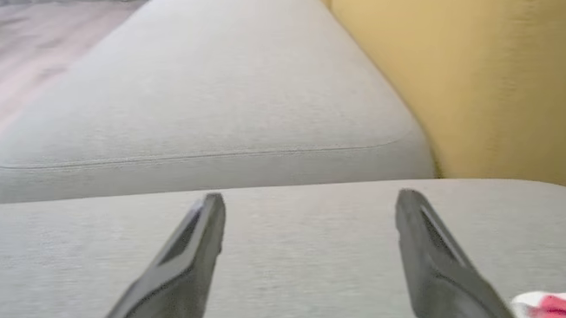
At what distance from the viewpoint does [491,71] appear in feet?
1.492

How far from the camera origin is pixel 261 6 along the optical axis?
107.8 cm

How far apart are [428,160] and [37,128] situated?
480 millimetres

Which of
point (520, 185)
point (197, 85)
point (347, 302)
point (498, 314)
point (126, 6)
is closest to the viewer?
point (498, 314)

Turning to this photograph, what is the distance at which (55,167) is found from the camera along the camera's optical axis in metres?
0.486

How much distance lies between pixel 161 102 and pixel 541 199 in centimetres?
43.9

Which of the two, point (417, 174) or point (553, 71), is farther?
point (417, 174)

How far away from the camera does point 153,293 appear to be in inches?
3.09

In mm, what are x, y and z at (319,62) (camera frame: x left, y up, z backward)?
(-58, 153, -684)

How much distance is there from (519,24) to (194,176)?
0.375 metres

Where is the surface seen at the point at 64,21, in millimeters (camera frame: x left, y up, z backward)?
(1358, 860, -2745)

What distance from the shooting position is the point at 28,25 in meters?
2.673

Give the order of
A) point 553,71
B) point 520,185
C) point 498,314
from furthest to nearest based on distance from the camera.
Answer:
point 553,71 > point 520,185 > point 498,314

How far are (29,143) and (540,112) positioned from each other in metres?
0.571

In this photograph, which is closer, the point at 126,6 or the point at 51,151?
the point at 51,151

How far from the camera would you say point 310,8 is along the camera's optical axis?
3.631 ft

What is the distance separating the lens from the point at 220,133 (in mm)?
506

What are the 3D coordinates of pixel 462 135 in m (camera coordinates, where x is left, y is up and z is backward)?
(-0.218, 0.028, -0.511)

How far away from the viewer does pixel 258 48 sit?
726mm

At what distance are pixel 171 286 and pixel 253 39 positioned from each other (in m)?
0.735

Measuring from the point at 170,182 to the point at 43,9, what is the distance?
3261mm

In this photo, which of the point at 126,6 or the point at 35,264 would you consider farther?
the point at 126,6

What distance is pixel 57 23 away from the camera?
2703mm
